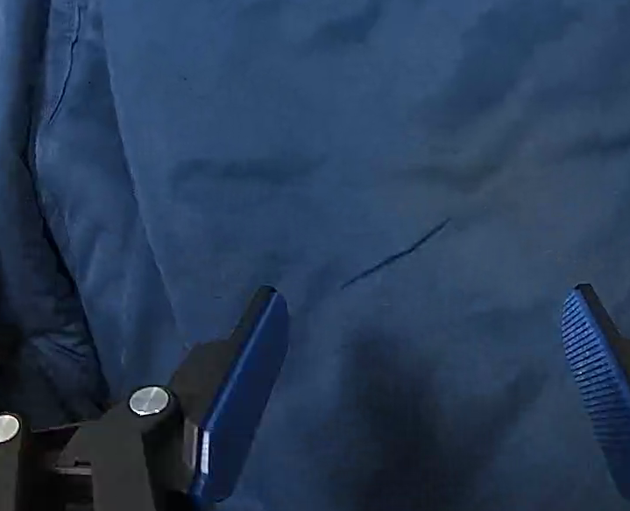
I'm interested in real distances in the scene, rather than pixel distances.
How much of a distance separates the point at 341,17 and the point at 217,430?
0.153 metres

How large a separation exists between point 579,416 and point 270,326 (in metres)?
0.099

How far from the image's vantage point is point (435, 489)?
158 millimetres

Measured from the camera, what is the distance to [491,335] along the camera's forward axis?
0.156m

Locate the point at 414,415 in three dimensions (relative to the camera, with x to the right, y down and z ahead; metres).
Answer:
(0.029, 0.050, 0.161)

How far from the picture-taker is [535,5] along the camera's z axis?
0.153 m

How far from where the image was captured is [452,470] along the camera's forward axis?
0.156m

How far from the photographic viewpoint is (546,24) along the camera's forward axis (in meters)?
0.152

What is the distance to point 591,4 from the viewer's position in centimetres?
14.7

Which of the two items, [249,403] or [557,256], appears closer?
[249,403]

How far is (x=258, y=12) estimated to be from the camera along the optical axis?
0.635ft

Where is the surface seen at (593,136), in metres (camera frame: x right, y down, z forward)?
(0.087, -0.035, 0.149)

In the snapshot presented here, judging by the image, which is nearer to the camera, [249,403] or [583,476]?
[249,403]

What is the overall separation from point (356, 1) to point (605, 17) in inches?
3.53

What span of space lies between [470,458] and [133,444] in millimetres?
114

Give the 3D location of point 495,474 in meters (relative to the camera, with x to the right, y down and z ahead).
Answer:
(0.052, 0.070, 0.151)

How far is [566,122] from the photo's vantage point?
15.2 centimetres

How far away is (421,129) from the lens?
16.9 cm

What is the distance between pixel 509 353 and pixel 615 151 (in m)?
0.072

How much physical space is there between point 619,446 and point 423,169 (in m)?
0.113
